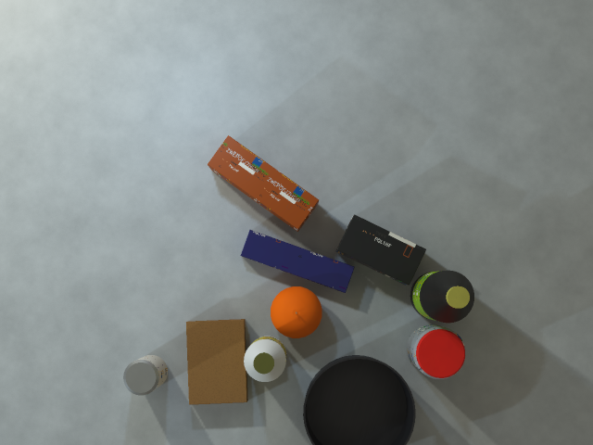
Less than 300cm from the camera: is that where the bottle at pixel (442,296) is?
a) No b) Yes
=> b
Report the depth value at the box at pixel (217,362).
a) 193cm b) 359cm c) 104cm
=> a
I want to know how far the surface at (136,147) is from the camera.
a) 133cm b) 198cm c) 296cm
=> b
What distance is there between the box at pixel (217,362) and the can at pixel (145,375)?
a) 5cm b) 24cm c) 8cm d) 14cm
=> d
